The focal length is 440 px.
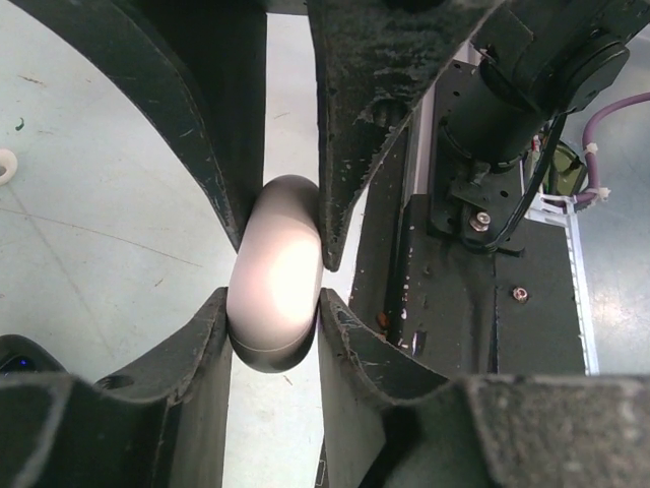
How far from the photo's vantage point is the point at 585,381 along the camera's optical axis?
1.45 inches

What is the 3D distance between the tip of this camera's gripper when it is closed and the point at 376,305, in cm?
15.0

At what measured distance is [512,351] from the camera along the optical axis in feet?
0.914

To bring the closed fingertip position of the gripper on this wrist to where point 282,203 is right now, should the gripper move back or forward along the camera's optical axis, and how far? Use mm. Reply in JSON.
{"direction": "back", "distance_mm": 18}

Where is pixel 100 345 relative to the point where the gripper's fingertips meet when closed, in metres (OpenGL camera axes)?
(-0.107, -0.037, -0.078)

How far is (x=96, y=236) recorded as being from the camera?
258mm

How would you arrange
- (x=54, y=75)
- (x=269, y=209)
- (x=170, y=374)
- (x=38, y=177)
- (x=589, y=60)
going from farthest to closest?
(x=54, y=75) > (x=38, y=177) > (x=589, y=60) > (x=269, y=209) > (x=170, y=374)

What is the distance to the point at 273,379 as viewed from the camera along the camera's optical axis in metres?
0.240

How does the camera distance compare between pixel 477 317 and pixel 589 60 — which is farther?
pixel 477 317

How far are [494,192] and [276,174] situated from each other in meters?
0.161

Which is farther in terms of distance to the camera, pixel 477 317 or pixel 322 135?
pixel 477 317

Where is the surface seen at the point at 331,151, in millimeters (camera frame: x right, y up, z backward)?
(1, 20, -97)

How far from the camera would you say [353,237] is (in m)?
0.306

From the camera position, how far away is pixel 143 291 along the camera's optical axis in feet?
0.814

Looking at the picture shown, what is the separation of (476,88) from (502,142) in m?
0.042

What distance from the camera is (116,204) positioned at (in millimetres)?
272

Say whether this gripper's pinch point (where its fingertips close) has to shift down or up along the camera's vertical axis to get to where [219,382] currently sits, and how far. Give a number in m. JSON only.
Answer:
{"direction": "down", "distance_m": 0.019}

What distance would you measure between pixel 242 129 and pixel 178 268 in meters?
0.163

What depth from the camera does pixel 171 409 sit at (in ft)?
0.206

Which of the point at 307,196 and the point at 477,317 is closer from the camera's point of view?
the point at 307,196

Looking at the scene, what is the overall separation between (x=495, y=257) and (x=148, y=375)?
0.921ft

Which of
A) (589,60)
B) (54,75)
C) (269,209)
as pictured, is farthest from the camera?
(54,75)

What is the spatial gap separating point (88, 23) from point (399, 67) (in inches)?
1.98

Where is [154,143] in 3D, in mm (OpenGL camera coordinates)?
(-123, 72, -304)

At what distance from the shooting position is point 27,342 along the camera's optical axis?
20.4 cm

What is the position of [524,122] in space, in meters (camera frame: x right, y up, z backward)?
(0.134, 0.082, -0.308)

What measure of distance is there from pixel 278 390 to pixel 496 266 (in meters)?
0.171
